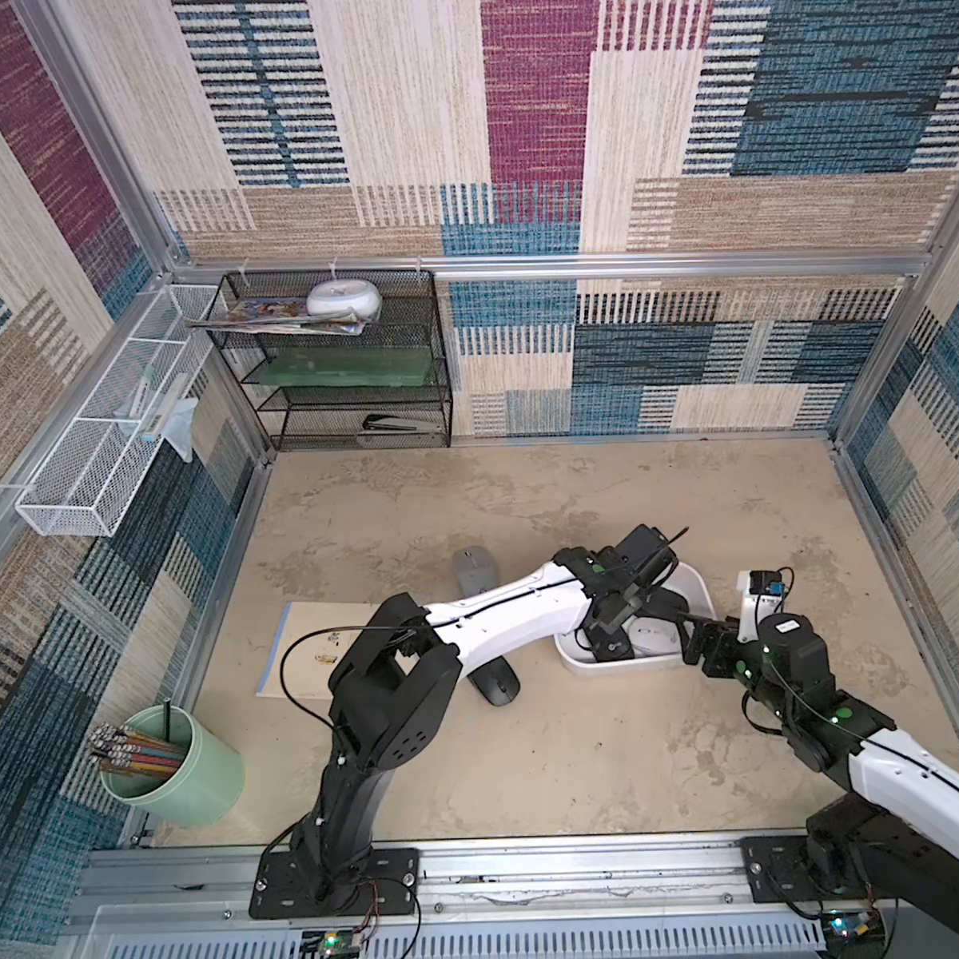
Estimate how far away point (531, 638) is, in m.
0.592
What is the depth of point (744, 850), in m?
0.763
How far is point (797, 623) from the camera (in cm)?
66.4
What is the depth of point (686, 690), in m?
0.911
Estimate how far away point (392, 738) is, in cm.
49.6
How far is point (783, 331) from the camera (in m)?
1.091
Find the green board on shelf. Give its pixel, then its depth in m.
(343, 367), 0.986 m
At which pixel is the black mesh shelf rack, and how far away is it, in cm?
(355, 357), 109.2 cm
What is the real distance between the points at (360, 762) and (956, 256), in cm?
108.4
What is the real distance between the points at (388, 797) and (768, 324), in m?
0.975
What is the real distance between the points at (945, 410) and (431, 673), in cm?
92.2
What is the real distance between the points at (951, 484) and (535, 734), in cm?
75.5
